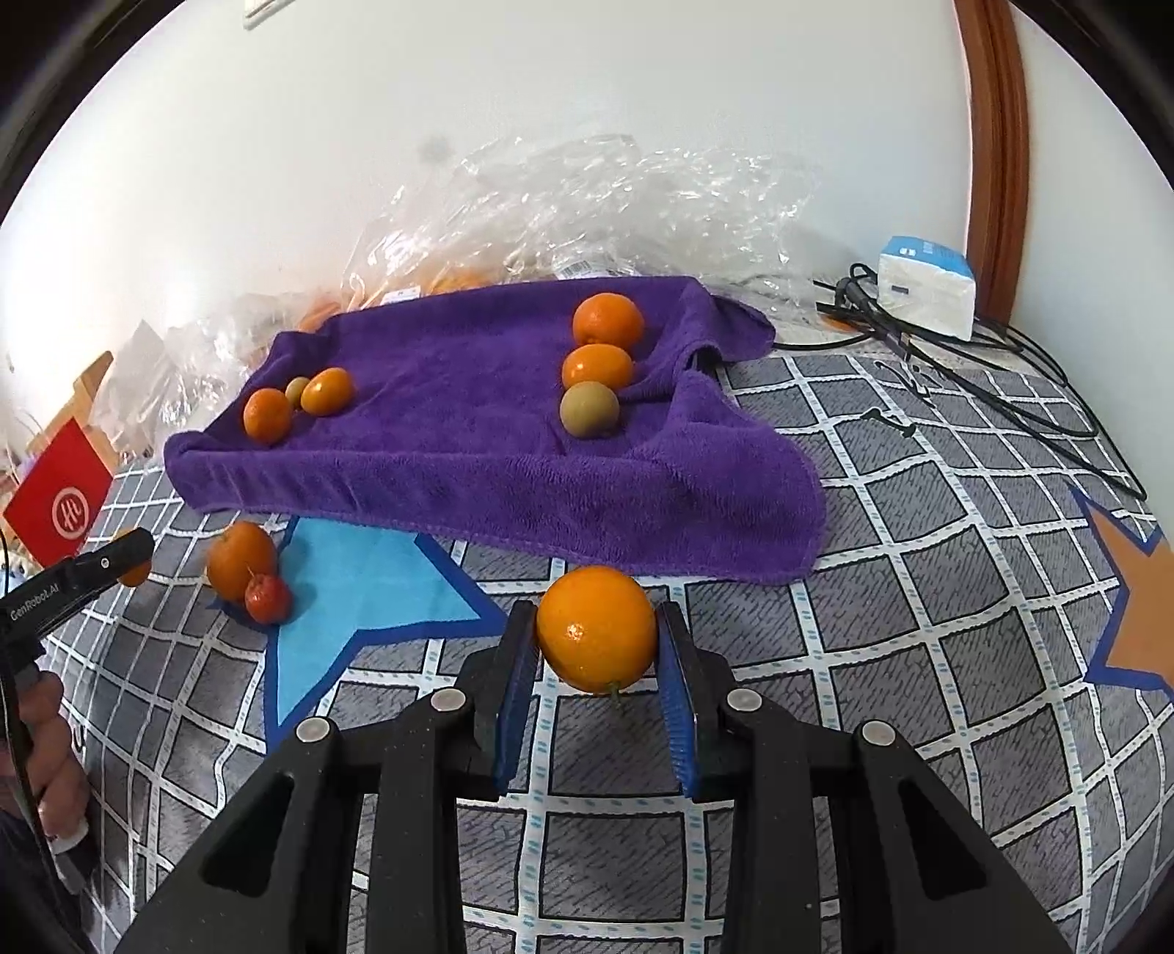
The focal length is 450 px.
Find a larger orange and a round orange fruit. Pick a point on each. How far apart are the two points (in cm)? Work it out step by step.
Larger orange: at (596, 621), depth: about 10.2 cm
Round orange fruit: at (605, 319), depth: about 24.4 cm
Gap across the image: about 13.1 cm
Depth gap = 24.4 - 10.2 = 14.2 cm
Distance = sqrt(gap across the image^2 + depth gap^2) = sqrt(13.1^2 + 14.2^2) = 19.3 cm
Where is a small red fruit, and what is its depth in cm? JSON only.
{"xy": [266, 594], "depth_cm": 15.4}
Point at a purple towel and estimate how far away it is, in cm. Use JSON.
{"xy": [450, 442], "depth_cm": 22.6}
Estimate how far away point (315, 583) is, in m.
0.17
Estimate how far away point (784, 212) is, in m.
0.31
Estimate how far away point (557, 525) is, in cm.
16.1
